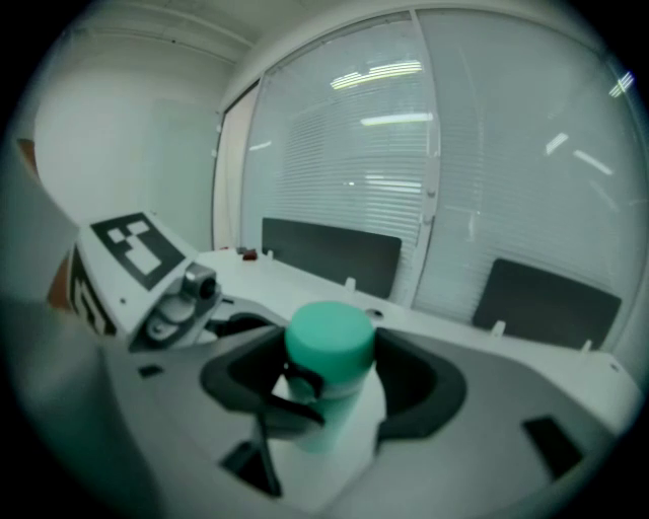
<question>Please report the distance between the lens and the green lid. Answer in inches. Answer in JSON.</question>
<answer>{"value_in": 2.8}</answer>
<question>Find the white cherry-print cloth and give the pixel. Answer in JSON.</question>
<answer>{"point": null}</answer>
<question>Does the surface at x=343, y=288 appear closer to the camera than the surface at x=386, y=192 in this picture? Answer in JSON.</question>
<answer>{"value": false}</answer>
